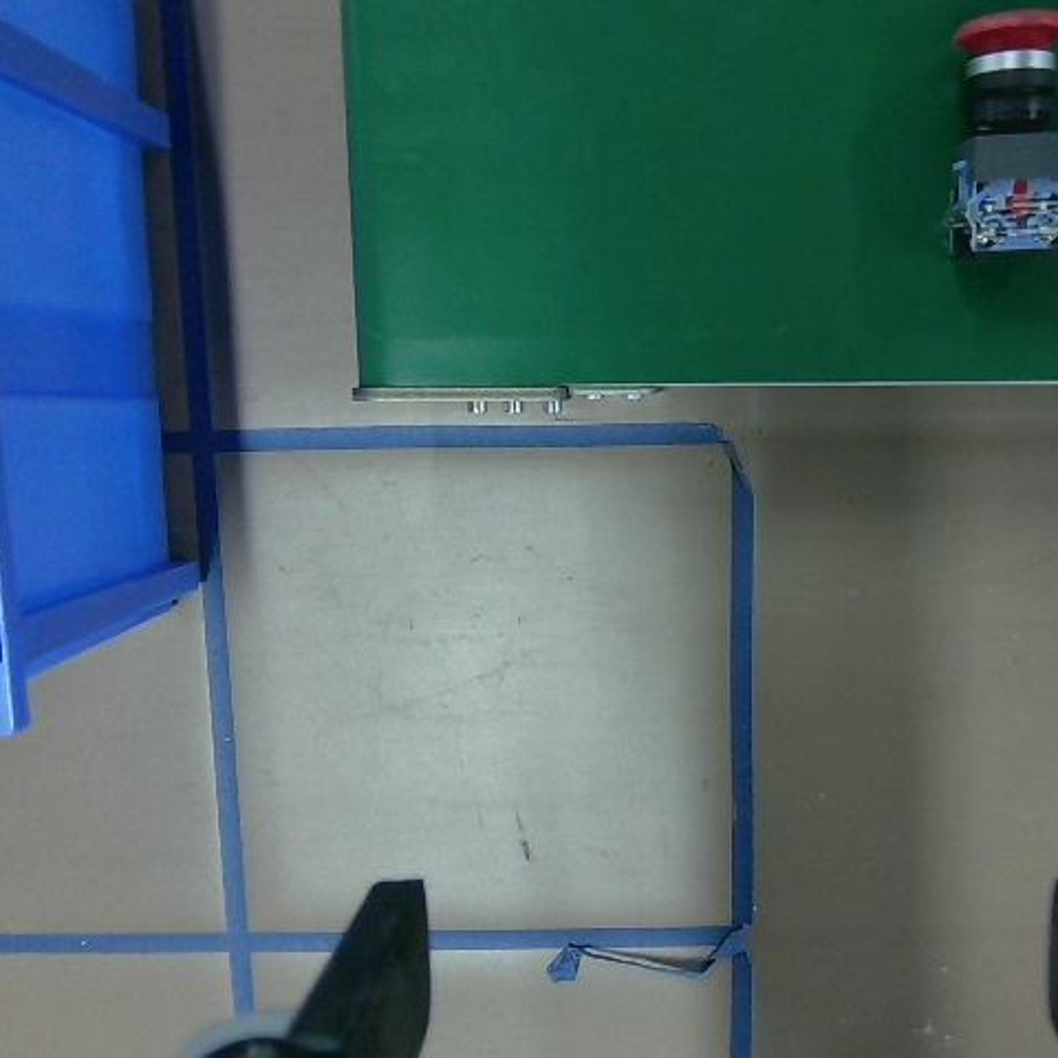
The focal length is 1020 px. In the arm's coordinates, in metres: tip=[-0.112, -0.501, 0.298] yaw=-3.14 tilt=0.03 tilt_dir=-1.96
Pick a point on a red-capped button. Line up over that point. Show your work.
Red-capped button: at (1023, 34)
Where the gripper would land: (695, 599)
Gap right in the image ~ 0.113 m
Gap up in the image ~ 0.209 m
Image right, in the arm's axes = (cos(yaw), sin(yaw)) = (cos(-3.14), sin(-3.14)) = (-1.000, -0.002)
Image up, in the arm's axes = (-sin(yaw), cos(yaw)) = (0.002, -1.000)
Move = gap right * image right + gap up * image up = 0.113 * (-1.000, -0.002) + 0.209 * (0.002, -1.000) = (-0.113, -0.209) m
Goal = tip + move = (-0.112, -0.501) + (-0.113, -0.209) = (-0.225, -0.710) m
Length of the move = sqrt((-0.113)**2 + (-0.209)**2) = 0.238 m
Lined up before moving (within 0.02 m)? 0.238 >= 0.02, so no
